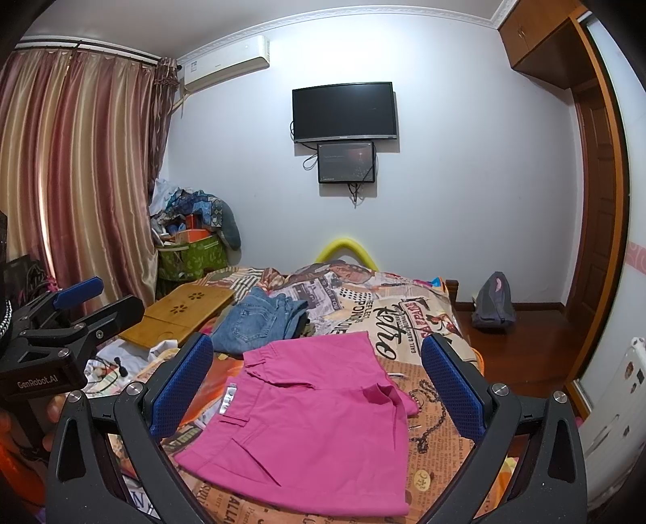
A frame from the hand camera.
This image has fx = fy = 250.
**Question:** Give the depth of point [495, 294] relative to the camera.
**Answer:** 1.40m

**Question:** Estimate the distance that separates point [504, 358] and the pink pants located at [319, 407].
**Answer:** 1.39m

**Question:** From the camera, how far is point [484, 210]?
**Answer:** 1.47m

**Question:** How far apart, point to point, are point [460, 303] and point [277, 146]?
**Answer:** 1.86m

